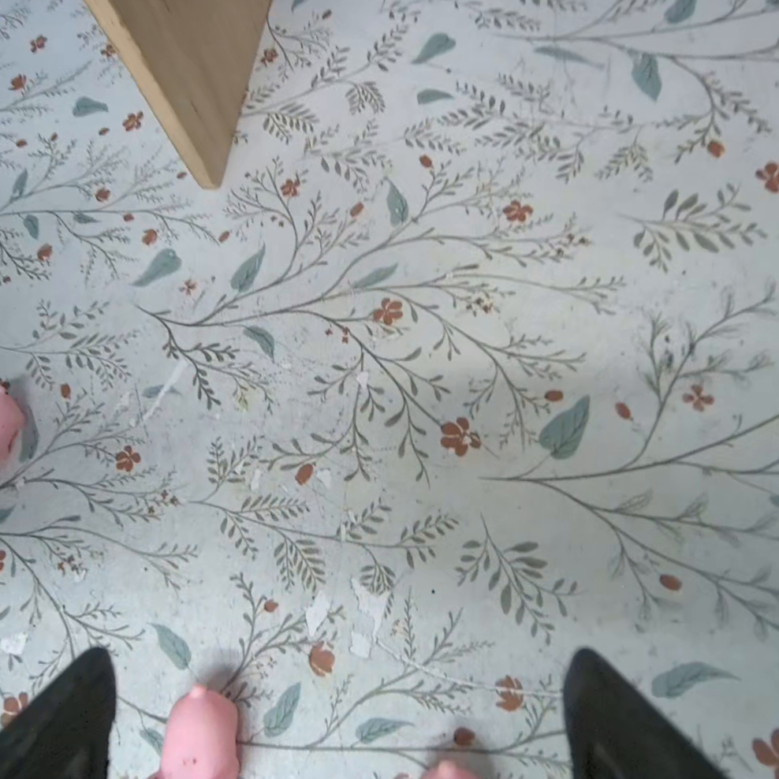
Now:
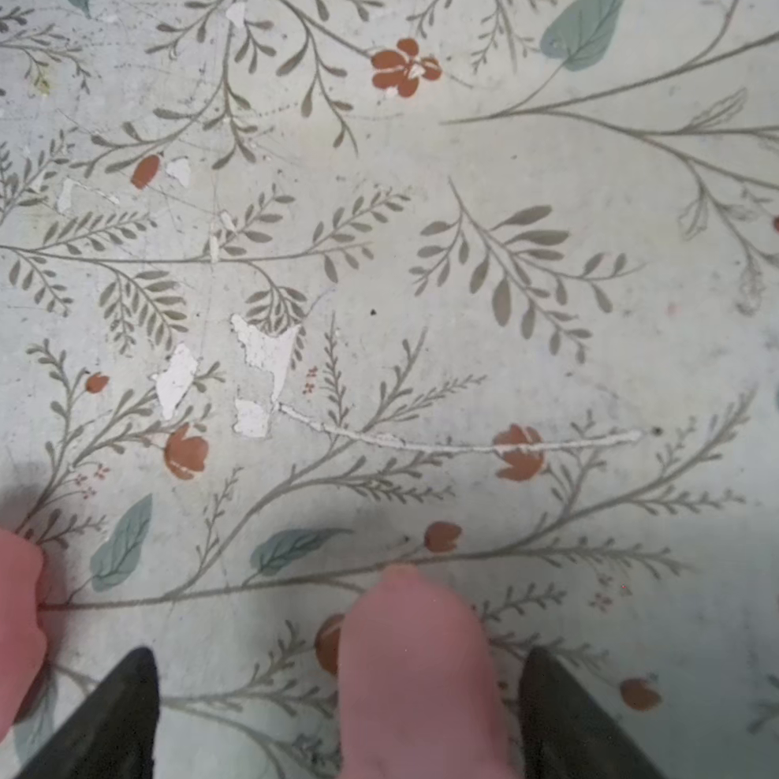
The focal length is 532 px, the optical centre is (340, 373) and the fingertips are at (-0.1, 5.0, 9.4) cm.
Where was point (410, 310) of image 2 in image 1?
[454, 593]
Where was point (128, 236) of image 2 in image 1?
[292, 514]
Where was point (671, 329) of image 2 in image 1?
[598, 633]
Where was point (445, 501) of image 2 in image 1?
[466, 715]
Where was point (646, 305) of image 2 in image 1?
[586, 616]
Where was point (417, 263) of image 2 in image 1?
[460, 565]
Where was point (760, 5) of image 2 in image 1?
[665, 439]
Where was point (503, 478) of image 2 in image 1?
[499, 707]
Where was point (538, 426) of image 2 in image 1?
[521, 679]
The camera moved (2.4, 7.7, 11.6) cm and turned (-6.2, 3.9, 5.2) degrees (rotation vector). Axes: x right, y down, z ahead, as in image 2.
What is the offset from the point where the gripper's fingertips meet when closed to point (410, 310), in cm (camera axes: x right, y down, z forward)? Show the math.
Match in image 1: (454, 593)
Lens distortion: small, but non-square pixels can throw off triangulation
Estimated depth ~ 13.4 cm
Right of the camera = (x - centre x) * depth / focal length = (410 - 340) * 13.4 / 532 = 1.8 cm
Down from the camera = (y - centre y) * depth / focal length = (310 - 373) * 13.4 / 532 = -1.6 cm
From the fingertips = (right, down, depth) - fingertips = (1.8, -1.6, 13.4) - (-0.1, 5.0, 9.4) = (1.9, -6.6, 4.0) cm
Between the fingers? no
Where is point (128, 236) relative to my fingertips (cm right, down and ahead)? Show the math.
Match in image 1: (292, 514)
Lens distortion: small, but non-square pixels can throw off triangulation
Estimated depth ~ 15.3 cm
Right of the camera ~ -6.1 cm
Down from the camera ~ -3.7 cm
From the fingertips = (right, down, depth) - fingertips = (-6.1, -3.7, 15.3) - (-0.1, 5.0, 9.4) = (-6.0, -8.7, 5.9) cm
Between the fingers? no
